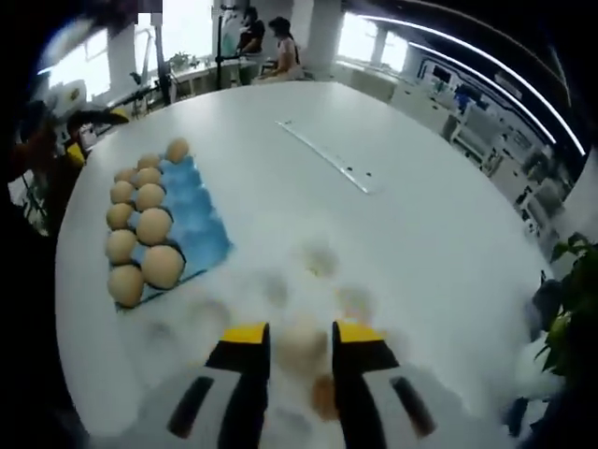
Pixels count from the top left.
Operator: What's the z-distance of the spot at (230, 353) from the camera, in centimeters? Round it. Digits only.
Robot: 7
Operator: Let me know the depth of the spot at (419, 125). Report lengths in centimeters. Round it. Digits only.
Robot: 57
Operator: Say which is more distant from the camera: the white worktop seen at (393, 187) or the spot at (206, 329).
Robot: white worktop seen at (393, 187)
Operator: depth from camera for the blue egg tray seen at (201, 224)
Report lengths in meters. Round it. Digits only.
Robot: 0.18
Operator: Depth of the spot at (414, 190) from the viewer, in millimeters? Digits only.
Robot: 304
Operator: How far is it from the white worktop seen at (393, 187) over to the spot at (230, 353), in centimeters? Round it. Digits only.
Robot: 32
